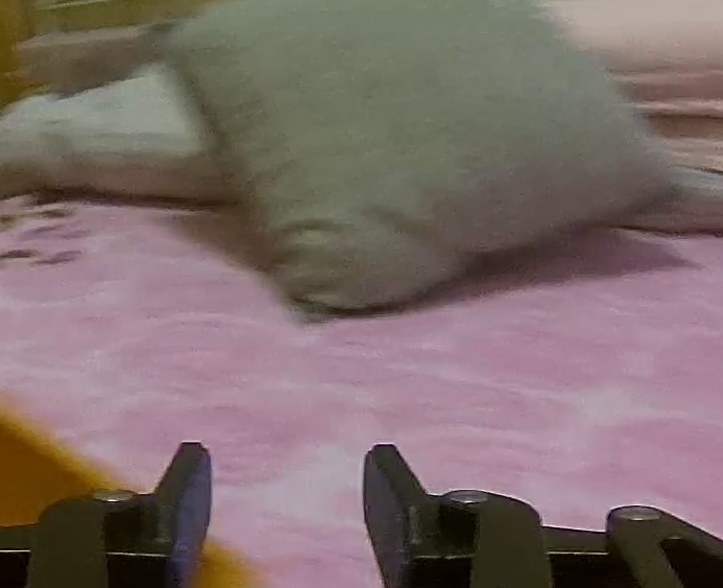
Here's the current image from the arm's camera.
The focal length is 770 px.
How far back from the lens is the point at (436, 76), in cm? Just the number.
69.1
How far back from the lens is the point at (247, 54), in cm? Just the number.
74.4
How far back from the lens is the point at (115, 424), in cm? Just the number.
52.1
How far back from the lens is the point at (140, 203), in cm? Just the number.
98.0
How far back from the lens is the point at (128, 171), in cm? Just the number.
95.7
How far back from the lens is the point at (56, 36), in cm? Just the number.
202.1
